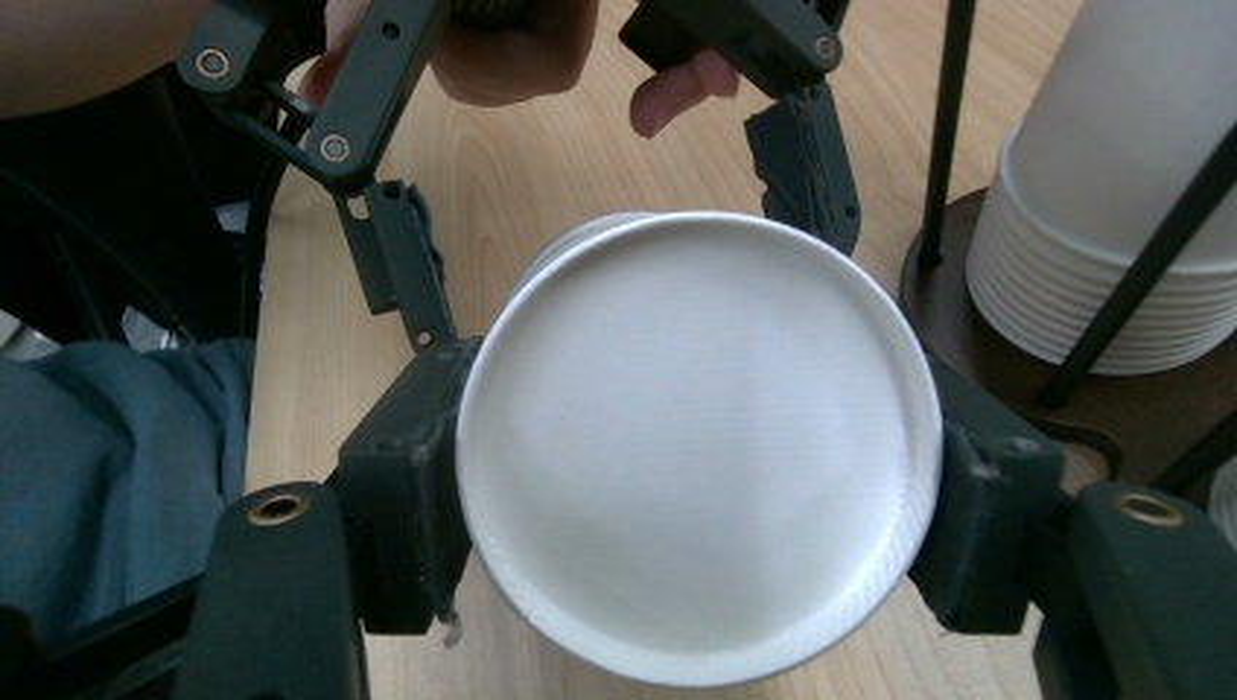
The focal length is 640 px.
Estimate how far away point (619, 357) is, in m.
0.074
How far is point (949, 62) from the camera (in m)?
0.167
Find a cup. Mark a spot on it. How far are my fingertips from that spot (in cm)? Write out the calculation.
Where the fingertips would meet: at (667, 386), depth ≈ 11.2 cm
Cup: at (695, 438), depth ≈ 7.4 cm
Forward = object depth − fingertip depth = 7.4 − 11.2 = -3.8 cm
Right of the fingertips ≈ 0.0 cm
Down from the fingertips ≈ 0.4 cm
Straight-line distance = √(forward² + right² + down²) = √((-3.8)² + 0.0² + 0.4²) = 3.8 cm
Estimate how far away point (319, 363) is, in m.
0.295
